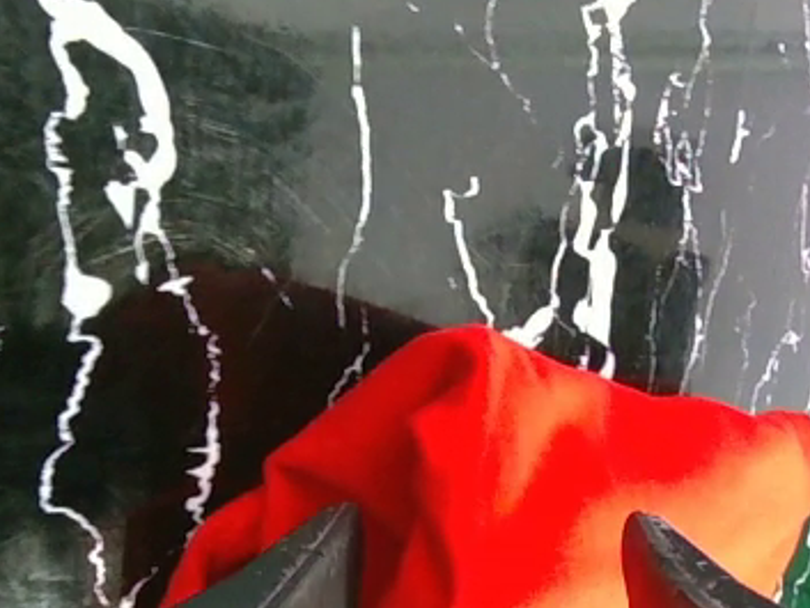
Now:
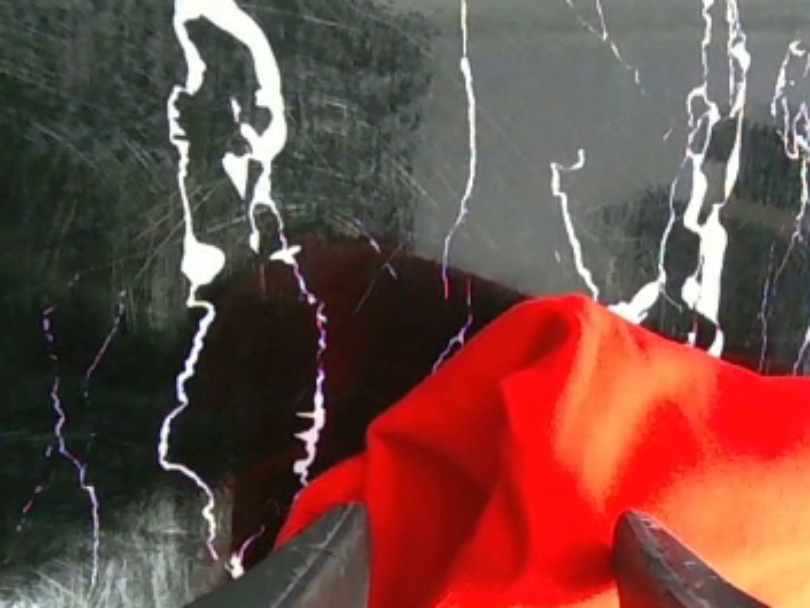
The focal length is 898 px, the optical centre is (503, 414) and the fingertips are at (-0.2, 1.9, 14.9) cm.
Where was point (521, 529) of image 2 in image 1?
[444, 563]
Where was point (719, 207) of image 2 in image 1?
[608, 233]
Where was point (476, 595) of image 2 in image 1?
out of view
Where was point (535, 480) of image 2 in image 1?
[455, 513]
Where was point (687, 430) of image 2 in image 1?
[590, 454]
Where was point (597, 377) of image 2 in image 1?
[504, 407]
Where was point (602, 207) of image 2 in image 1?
[495, 233]
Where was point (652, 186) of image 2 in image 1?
[543, 213]
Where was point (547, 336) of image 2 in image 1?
[453, 367]
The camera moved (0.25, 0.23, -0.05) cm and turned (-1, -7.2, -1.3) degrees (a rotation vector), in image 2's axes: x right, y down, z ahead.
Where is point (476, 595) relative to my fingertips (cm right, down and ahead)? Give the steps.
In image 1: out of view, so can't triangulate
Depth by eye ~ 14.4 cm
Right of the camera = (x - centre x) * depth / focal length = (476 - 503) * 14.4 / 898 = -0.4 cm
Down from the camera = (y - centre y) * depth / focal length = (595 - 414) * 14.4 / 898 = 2.9 cm
From the fingertips = (right, down, depth) - fingertips = (-0.4, 2.9, 14.4) - (-0.2, 1.9, 14.9) = (-0.2, 1.0, -0.5) cm
If I closed now, would that point be between the fingertips? yes
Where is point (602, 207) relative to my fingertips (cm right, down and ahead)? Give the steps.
In image 1: (495, 233)
Lens distortion: small
Without the rotation = (495, 233) rotated by (1, 7.2, 1.3) degrees = (613, 216)
Disparity in x = 613 - 602 = 11 px
Pixels from centre = 613 - 503 = 110 px
Depth = (focal length * move right - pixels from centre * move ahead) / disparity = (898 * 0.25 - 110 * (-0.05)) / 11 = (224.5 - (-5.5)) / 11 = 230 / 11 = 20.9 cm
Right of the camera = (x - centre x) * depth / focal length = (602 - 503) * 20.9 / 898 = 2.3 cm
Down from the camera = (y - centre y) * depth / focal length = (207 - 414) * 20.9 / 898 = -4.8 cm
From the fingertips = (right, down, depth) - fingertips = (2.3, -4.8, 20.9) - (-0.2, 1.9, 14.9) = (2.5, -6.7, 6.0) cm
If I closed now, would that point be between the fingertips? no
